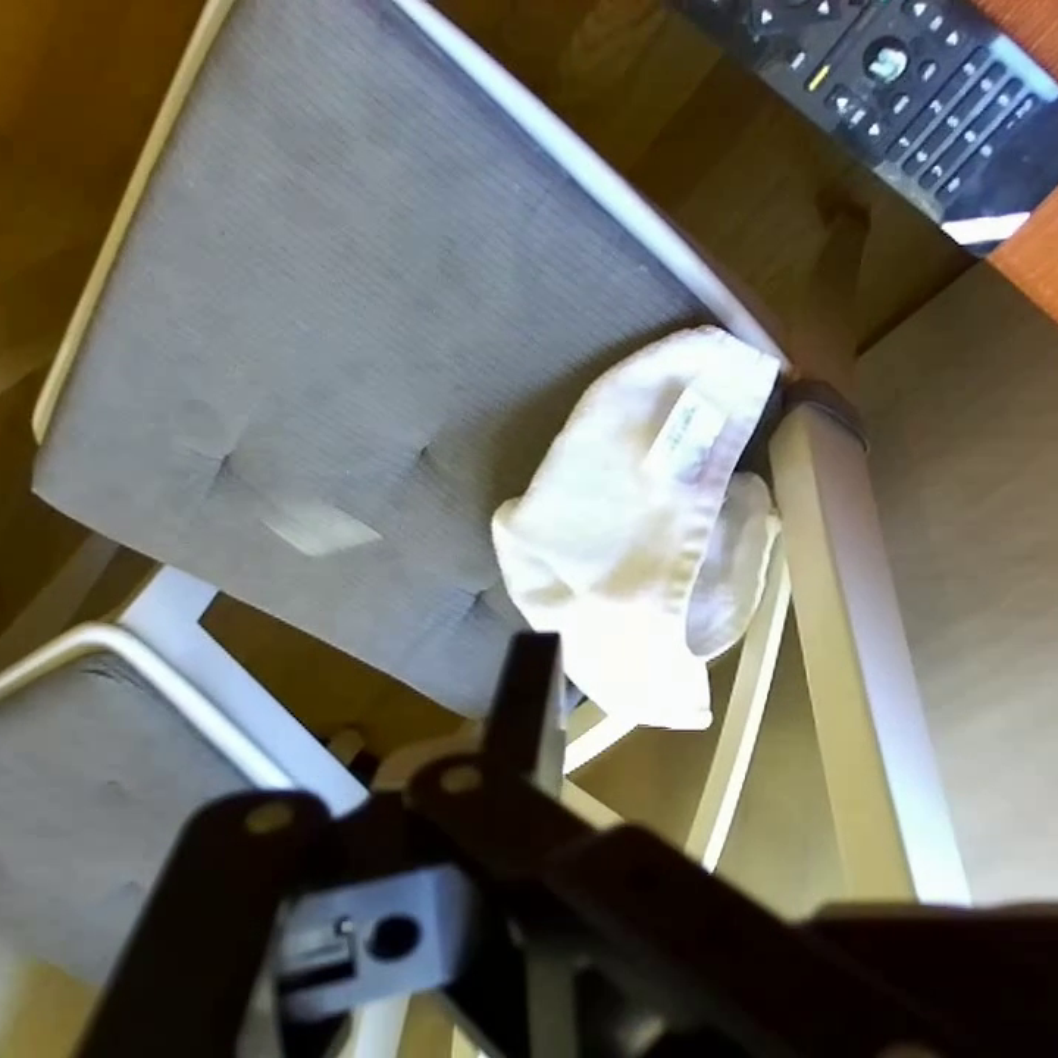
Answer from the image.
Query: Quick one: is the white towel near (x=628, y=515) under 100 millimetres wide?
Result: no
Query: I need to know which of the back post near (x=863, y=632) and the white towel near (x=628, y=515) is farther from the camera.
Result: white towel
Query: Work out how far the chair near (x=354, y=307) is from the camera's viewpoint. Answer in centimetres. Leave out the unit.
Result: 63.4
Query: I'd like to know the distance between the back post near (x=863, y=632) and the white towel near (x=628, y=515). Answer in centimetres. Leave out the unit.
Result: 16.5
